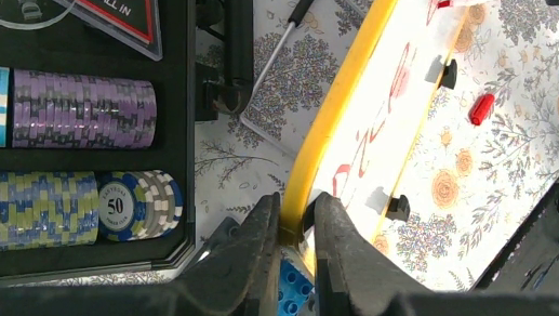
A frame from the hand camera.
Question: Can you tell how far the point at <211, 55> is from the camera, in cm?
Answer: 34.0 cm.

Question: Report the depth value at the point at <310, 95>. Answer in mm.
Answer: 392 mm.

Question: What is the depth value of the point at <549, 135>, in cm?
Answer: 56.7 cm.

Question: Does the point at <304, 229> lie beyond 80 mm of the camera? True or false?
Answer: True.

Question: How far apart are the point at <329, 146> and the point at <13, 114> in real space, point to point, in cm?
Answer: 17.4 cm.

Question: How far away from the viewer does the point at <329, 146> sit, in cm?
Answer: 12.6 cm.

